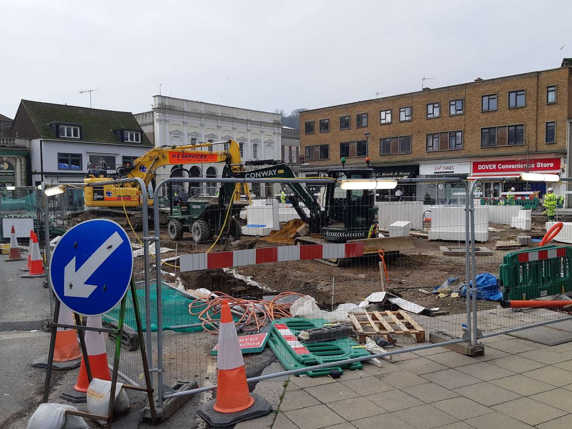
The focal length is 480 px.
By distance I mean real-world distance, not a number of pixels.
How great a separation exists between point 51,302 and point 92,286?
3.44 m

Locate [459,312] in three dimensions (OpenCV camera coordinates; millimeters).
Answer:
(2845, 1612, 7846)

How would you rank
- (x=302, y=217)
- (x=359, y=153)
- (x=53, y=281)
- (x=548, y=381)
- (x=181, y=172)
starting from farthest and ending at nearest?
(x=359, y=153) > (x=181, y=172) > (x=302, y=217) > (x=548, y=381) > (x=53, y=281)

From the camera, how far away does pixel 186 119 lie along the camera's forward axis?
178 feet

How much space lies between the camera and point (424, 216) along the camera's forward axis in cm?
2292

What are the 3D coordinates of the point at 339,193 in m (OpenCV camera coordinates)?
(1.46, -0.57, 13.15)

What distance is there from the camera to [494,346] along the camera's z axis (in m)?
6.01

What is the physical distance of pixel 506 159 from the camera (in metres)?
41.1

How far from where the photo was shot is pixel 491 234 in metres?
20.4

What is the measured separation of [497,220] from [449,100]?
917 inches

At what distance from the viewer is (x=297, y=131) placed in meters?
77.6

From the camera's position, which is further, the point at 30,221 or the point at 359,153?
the point at 359,153

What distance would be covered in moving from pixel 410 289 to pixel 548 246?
2745 millimetres

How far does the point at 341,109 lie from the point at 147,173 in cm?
3809

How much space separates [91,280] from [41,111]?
5012cm

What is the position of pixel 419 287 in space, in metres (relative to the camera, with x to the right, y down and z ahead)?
(2.75, 1.50, 9.89)

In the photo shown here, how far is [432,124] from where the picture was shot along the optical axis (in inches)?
1809

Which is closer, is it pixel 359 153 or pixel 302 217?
pixel 302 217

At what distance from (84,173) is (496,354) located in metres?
46.5

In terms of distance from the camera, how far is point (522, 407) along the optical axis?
4286mm

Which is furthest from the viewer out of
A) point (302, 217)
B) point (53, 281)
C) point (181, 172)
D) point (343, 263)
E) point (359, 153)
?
point (359, 153)

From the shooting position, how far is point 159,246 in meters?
4.14

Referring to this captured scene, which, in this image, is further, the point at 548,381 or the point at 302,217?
the point at 302,217
